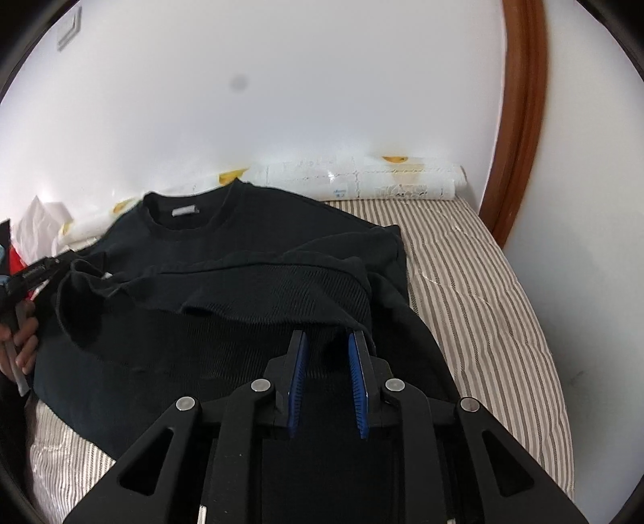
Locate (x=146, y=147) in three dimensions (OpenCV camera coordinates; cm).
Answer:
(-31.8, -22.4, 31.2)

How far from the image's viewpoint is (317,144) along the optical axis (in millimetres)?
342

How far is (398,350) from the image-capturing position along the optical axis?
15.4 centimetres

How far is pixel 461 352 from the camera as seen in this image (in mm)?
185

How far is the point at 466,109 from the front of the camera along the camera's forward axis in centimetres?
28.1

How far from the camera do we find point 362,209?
0.330 m

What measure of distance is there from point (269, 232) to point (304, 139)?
18.0 cm

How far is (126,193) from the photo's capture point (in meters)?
0.371

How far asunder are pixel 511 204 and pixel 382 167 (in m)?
0.254

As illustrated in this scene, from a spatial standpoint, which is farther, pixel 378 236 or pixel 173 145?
pixel 173 145

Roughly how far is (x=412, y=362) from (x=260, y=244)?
183 millimetres

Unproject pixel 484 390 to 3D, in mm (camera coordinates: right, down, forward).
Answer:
(132, 96, 158)

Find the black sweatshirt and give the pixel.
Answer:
(250, 250)

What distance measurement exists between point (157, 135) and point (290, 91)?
0.777 ft

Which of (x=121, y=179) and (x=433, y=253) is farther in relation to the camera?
(x=121, y=179)

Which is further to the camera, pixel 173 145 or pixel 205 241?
pixel 173 145

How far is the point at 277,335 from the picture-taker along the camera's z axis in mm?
141

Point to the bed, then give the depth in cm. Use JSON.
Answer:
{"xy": [483, 282], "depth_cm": 23.3}

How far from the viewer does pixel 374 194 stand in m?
0.334
